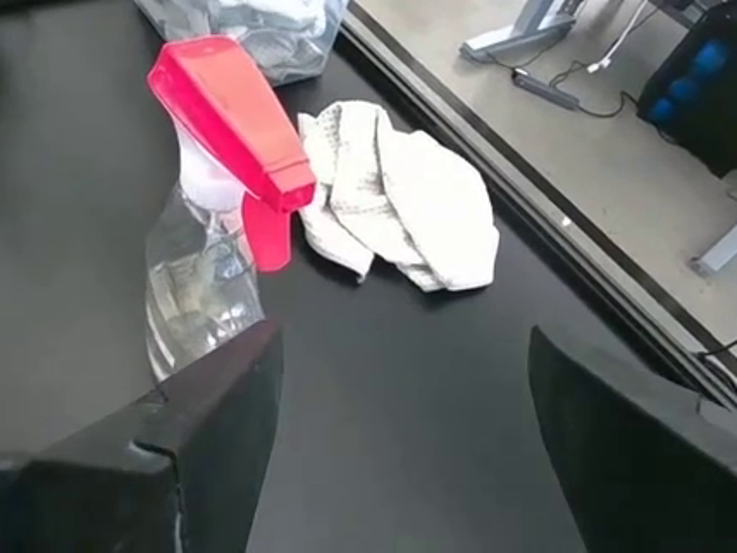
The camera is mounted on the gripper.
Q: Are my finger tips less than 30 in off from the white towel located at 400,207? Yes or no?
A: yes
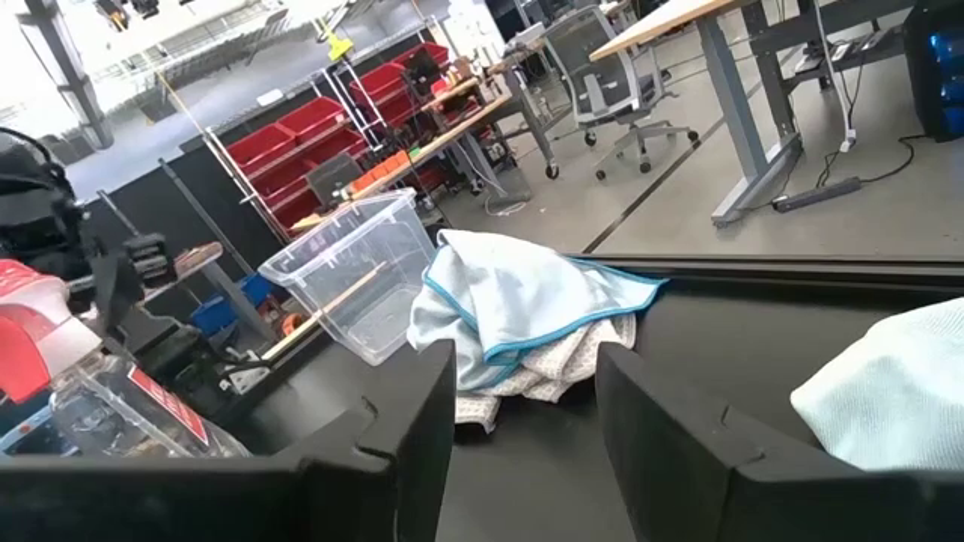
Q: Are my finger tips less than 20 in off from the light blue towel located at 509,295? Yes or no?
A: yes
